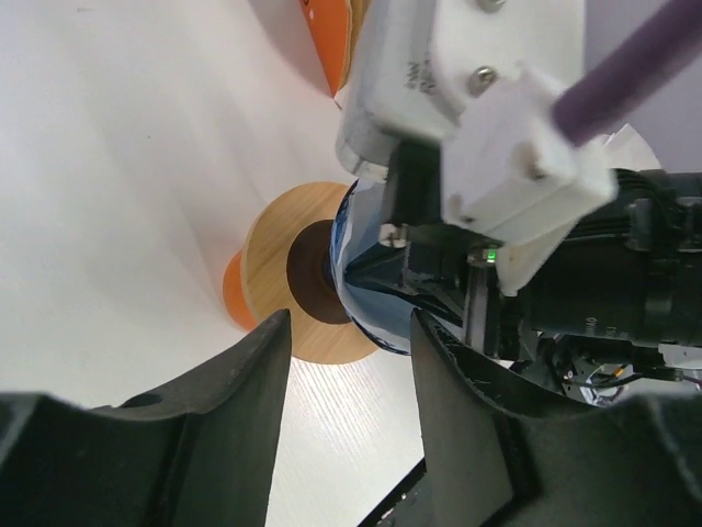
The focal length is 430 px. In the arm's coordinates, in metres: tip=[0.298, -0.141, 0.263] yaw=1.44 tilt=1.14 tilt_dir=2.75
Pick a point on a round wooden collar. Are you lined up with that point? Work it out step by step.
Round wooden collar: at (257, 286)
Going straight down, the gripper lands at: (205, 337)
Offset right in the image ≈ 0.003 m
Offset up in the image ≈ 0.027 m
Image right, in the arm's axes = (cos(yaw), sin(yaw)) = (cos(1.44), sin(1.44)) = (0.130, 0.991)
Image up, in the arm's axes = (-sin(yaw), cos(yaw)) = (-0.991, 0.130)
Move = offset right * image right + offset up * image up = 0.003 * (0.130, 0.991) + 0.027 * (-0.991, 0.130) = (-0.026, 0.006) m
New position = tip + move = (0.298, -0.141) + (-0.026, 0.006) = (0.272, -0.135) m
Length of the move = sqrt((-0.026)^2 + 0.006^2) = 0.027 m
Lined up (within 0.02 m)? 0.027 >= 0.02, so no
